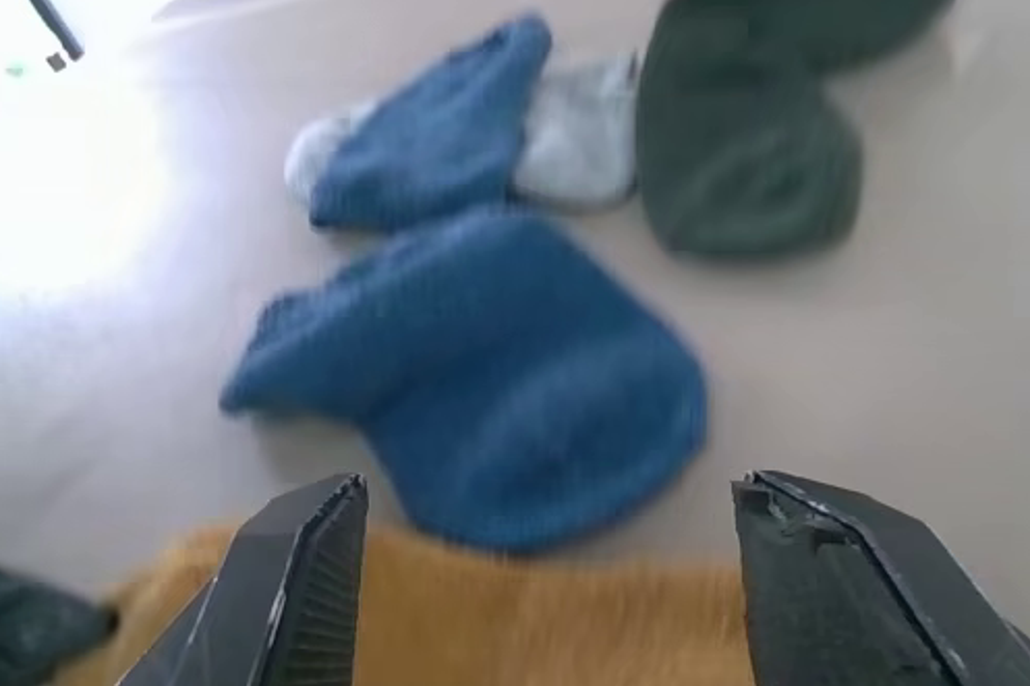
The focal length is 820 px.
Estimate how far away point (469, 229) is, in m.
0.230
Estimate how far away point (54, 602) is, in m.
0.163
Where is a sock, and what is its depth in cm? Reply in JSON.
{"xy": [527, 405], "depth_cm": 19.8}
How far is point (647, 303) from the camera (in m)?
0.234
